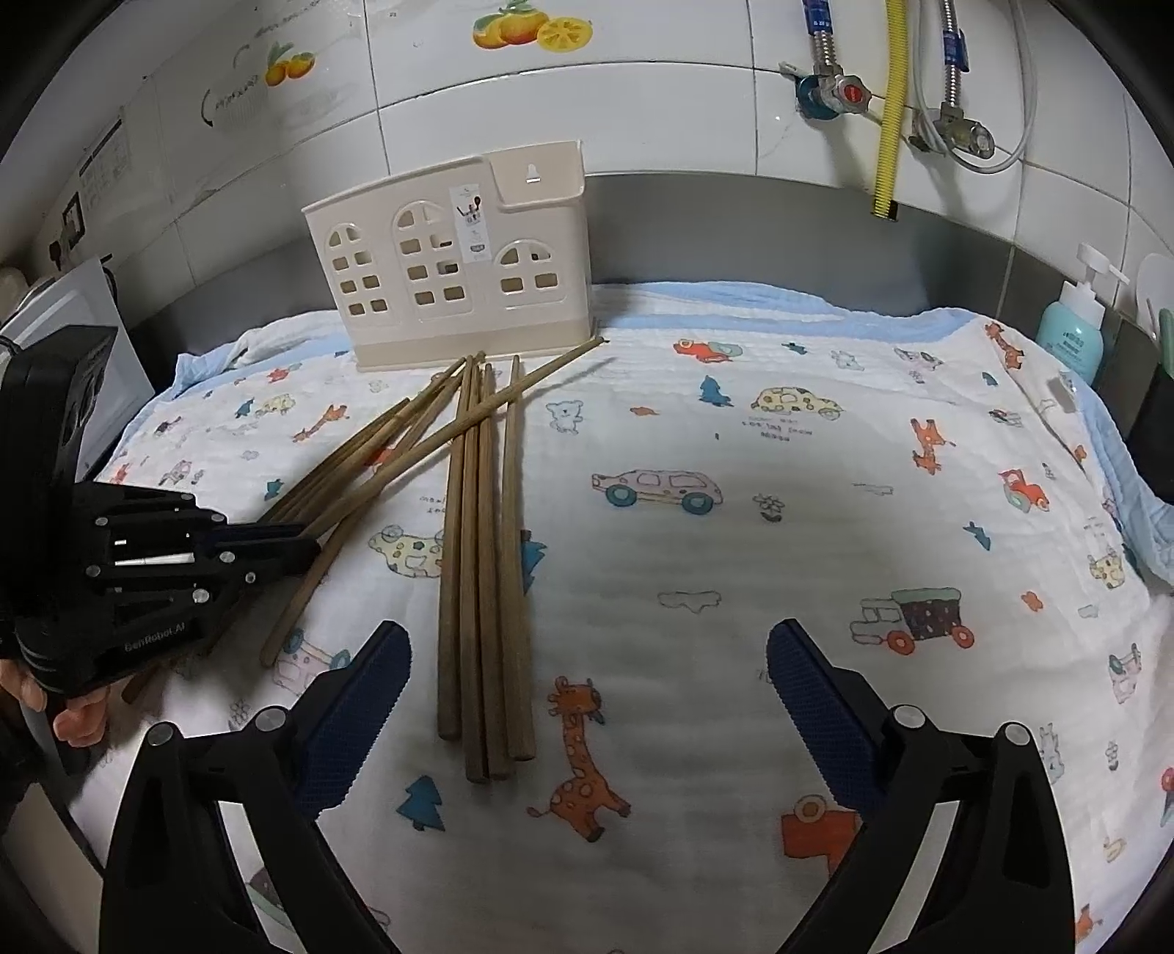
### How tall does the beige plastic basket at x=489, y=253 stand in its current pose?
13 centimeters.

